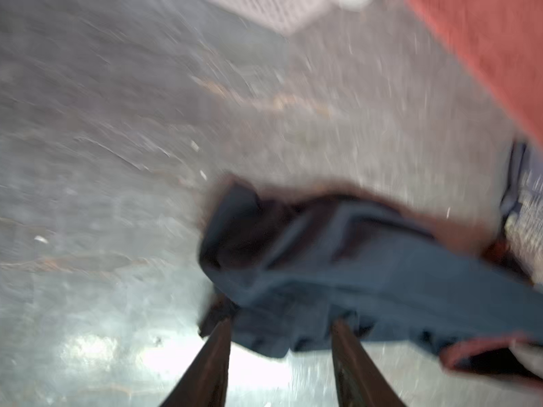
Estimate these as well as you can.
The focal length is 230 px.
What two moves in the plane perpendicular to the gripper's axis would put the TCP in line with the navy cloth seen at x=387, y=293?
12.9 centimeters to the right / 12.8 centimeters down
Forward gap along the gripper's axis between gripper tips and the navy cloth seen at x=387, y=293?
13.8 centimeters
